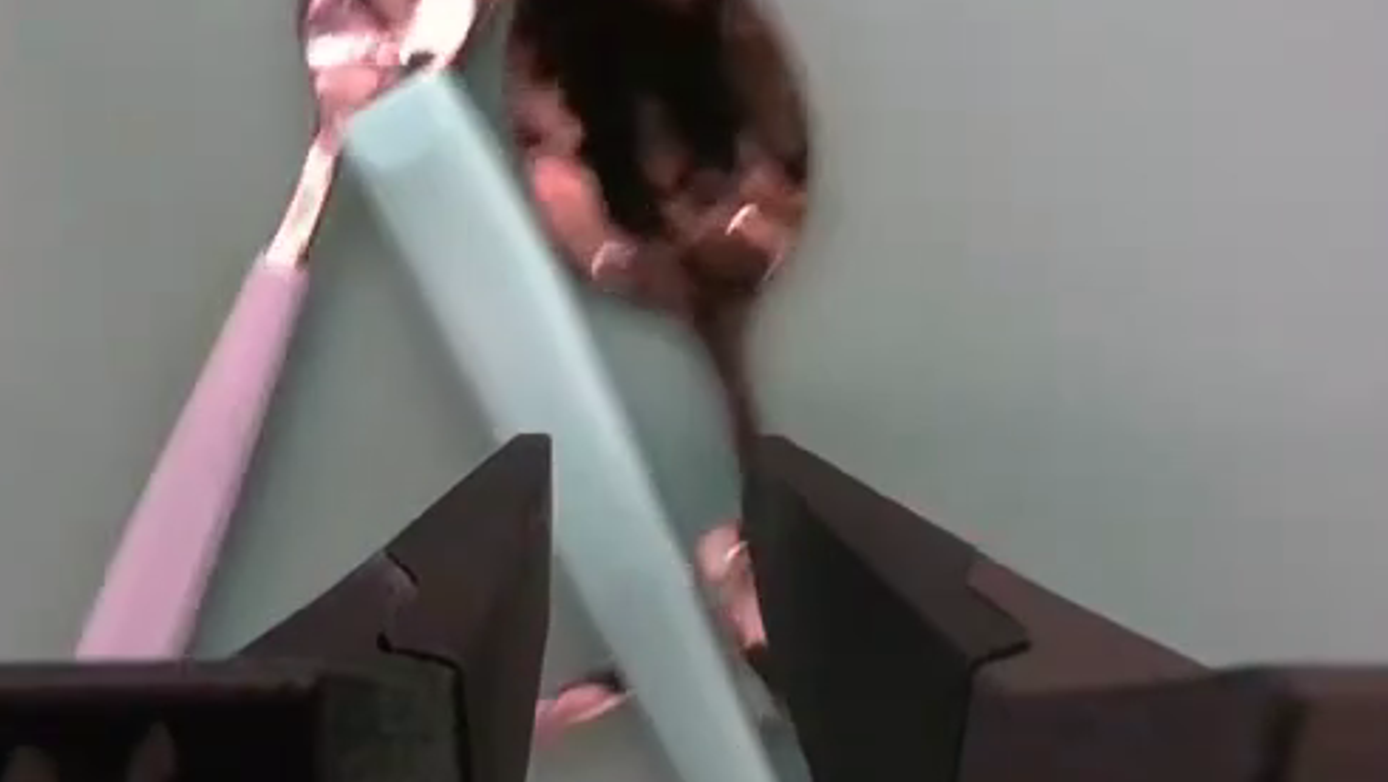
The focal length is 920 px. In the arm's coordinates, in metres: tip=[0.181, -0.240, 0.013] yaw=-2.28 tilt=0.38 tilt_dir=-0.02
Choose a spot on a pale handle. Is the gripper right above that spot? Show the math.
Pale handle: pixel (194, 468)
Going straight down, the gripper lands at: (676, 437)
Offset right in the picture: about -0.076 m
Offset up in the picture: about -0.008 m
Picture right, in the arm's axes = (cos(yaw), sin(yaw)) = (cos(-2.28), sin(-2.28)) = (-0.651, -0.759)
Picture up, in the arm's axes = (-sin(yaw), cos(yaw)) = (0.759, -0.651)
Move = offset right * picture right + offset up * picture up = -0.076 * (-0.651, -0.759) + (-0.008) * (0.759, -0.651) = (0.043, 0.063) m
Goal = tip + move = (0.181, -0.240) + (0.043, 0.063) = (0.224, -0.177) m
Distance to move = sqrt(0.043^2 + 0.063^2) = 0.076 m
Lined up (within 0.02 m)? 0.076 >= 0.02, so no
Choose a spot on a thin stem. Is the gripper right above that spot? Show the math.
Thin stem: pixel (729, 372)
Going straight down, the gripper lands at: (676, 437)
Offset right in the picture: about 0.007 m
Offset up in the picture: about 0.009 m
Picture right, in the arm's axes = (cos(yaw), sin(yaw)) = (cos(-2.28), sin(-2.28)) = (-0.651, -0.759)
Picture up, in the arm's axes = (-sin(yaw), cos(yaw)) = (0.759, -0.651)
Move = offset right * picture right + offset up * picture up = 0.007 * (-0.651, -0.759) + 0.009 * (0.759, -0.651) = (0.002, -0.011) m
Goal = tip + move = (0.181, -0.240) + (0.002, -0.011) = (0.183, -0.251) m
Distance to move = sqrt(0.002^2 + (-0.011)^2) = 0.011 m
Lined up (within 0.02 m)? 0.011 < 0.02, so yes
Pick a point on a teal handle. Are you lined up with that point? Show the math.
Teal handle: pixel (499, 279)
Going straight down, the gripper lands at: (676, 437)
Offset right in the picture: about -0.024 m
Offset up in the picture: about 0.022 m
Picture right, in the arm's axes = (cos(yaw), sin(yaw)) = (cos(-2.28), sin(-2.28)) = (-0.651, -0.759)
Picture up, in the arm's axes = (-sin(yaw), cos(yaw)) = (0.759, -0.651)
Move = offset right * picture right + offset up * picture up = -0.024 * (-0.651, -0.759) + 0.022 * (0.759, -0.651) = (0.032, 0.004) m
Goal = tip + move = (0.181, -0.240) + (0.032, 0.004) = (0.213, -0.236) m
Distance to move = sqrt(0.032^2 + 0.004^2) = 0.032 m
Lined up (within 0.02 m)? 0.032 >= 0.02, so no
